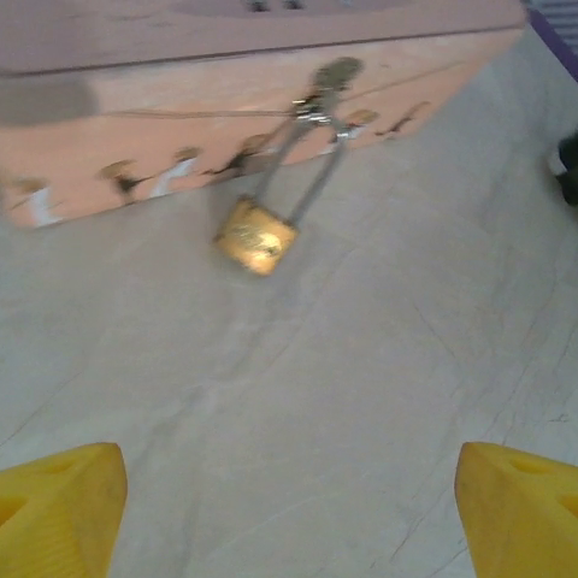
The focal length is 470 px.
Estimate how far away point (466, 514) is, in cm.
8.9
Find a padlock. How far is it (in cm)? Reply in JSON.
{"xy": [254, 235], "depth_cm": 20.5}
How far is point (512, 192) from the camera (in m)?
0.315
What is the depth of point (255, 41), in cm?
15.1
